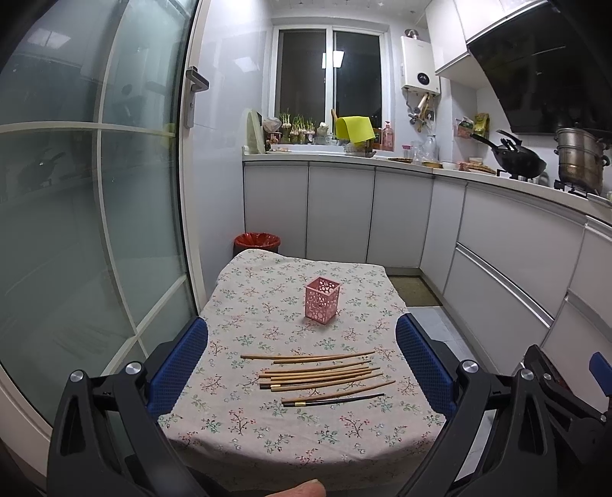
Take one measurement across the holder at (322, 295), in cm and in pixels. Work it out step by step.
Real size ~ 12.9 cm
Opposite edges: (318, 322), (324, 278)
Size in the image = sqrt((324 - 318)**2 + (322 - 278)**2) = 44 px
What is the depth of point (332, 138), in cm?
184.5
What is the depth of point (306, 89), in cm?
174.9
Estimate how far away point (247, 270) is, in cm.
87.8
